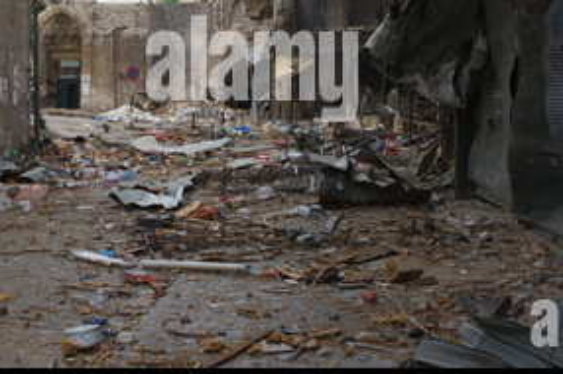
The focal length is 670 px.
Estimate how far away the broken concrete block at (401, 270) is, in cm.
513.5
